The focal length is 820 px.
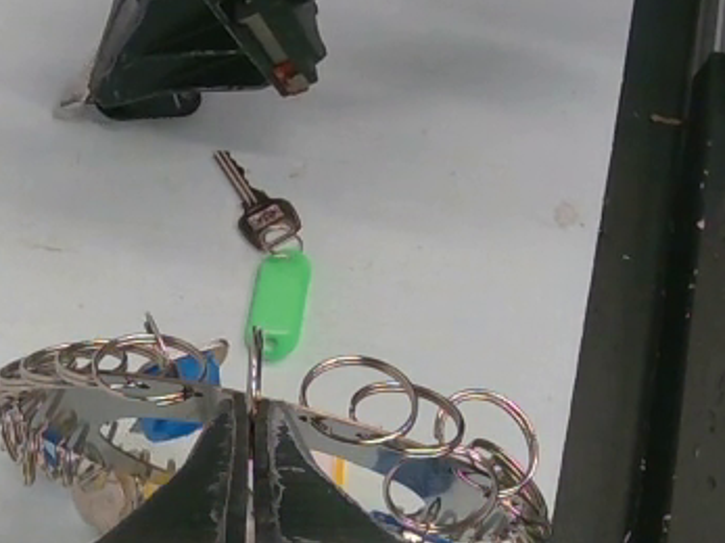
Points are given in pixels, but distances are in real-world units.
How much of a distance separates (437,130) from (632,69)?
11.1cm

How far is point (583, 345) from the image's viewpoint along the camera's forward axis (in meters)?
0.349

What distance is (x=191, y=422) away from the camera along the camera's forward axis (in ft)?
0.578

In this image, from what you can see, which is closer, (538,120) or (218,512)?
(218,512)

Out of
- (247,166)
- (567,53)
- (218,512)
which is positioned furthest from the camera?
(567,53)

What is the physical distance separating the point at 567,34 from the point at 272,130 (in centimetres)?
15.7

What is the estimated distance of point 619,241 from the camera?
37.6 centimetres

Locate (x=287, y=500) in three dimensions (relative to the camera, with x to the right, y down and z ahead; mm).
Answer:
(-9, 27, 95)

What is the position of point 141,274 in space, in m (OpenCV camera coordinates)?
(-0.091, 0.001, 0.327)

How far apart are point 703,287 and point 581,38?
13.7 cm

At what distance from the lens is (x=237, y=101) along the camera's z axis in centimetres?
37.2

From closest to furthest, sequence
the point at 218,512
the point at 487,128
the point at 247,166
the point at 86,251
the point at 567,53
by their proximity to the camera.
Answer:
the point at 218,512
the point at 86,251
the point at 247,166
the point at 487,128
the point at 567,53

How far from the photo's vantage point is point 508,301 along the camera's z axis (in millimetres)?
350

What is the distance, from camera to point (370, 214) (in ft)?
1.173

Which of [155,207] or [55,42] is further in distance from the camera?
[55,42]

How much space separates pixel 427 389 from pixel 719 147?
0.186 meters

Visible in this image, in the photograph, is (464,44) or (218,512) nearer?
(218,512)

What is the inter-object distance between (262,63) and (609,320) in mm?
179

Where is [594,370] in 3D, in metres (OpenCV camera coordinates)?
(0.093, 0.041, 0.344)

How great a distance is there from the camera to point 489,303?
0.348 metres

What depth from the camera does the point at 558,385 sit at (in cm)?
33.7

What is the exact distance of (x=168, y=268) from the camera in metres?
0.330

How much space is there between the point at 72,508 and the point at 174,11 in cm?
18.1
